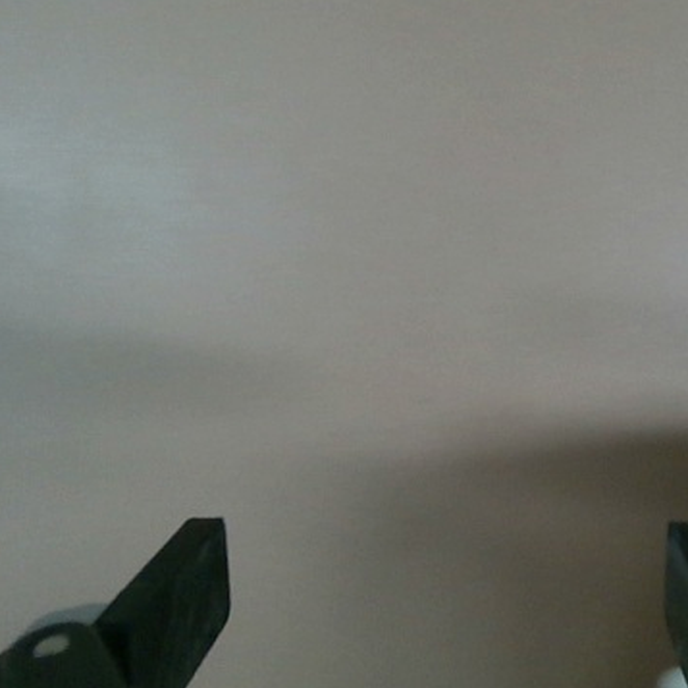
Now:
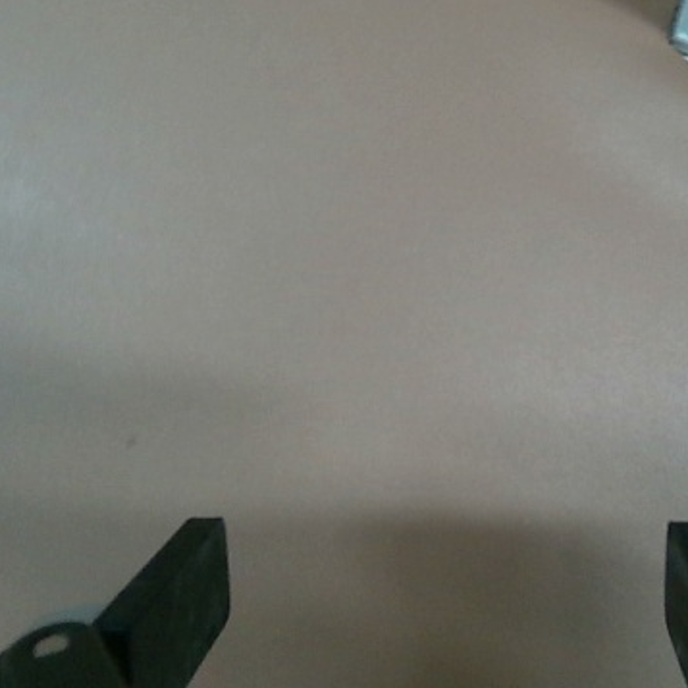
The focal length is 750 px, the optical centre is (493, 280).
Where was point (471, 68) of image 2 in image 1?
[648, 33]
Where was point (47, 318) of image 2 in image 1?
[333, 317]
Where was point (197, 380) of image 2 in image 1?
[461, 349]
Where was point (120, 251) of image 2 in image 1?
[380, 251]
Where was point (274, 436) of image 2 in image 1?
[530, 387]
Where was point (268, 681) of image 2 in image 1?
[557, 582]
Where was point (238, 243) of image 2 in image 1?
[473, 228]
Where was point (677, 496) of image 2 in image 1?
out of view
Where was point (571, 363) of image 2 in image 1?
out of view
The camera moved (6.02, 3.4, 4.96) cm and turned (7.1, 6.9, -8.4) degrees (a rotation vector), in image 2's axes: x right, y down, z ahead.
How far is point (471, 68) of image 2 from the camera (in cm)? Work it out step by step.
Match in image 1: (648, 33)
Lens distortion: small
With the camera's turn undone = (648, 33) rotated by (-7.1, -6.9, 8.4) degrees = (579, 153)
Disparity in x = 579 - 471 = 108 px
Pixels from centre = 579 - 493 = 86 px
Depth = (focal length · move right - pixels from centre · move ahead) / disparity = (750 · 6.02 - 86 · 4.96) / 108 = (4515 - 426.56) / 108 = 4088.44 / 108 = 37.9 cm
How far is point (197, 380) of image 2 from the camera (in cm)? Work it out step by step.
Match in image 1: (461, 349)
Lens distortion: small
With the camera's turn undone = (461, 349) rotated by (-7.1, -6.9, 8.4) degrees = (351, 433)
Disparity in x = 351 - 197 = 154 px
Pixels from centre = 351 - 493 = -142 px
Depth = (focal length · move right - pixels from centre · move ahead) / disparity = (750 · 6.02 - (-142) · 4.96) / 154 = (4515 - (-704.32)) / 154 = 5219.32 / 154 = 33.9 cm
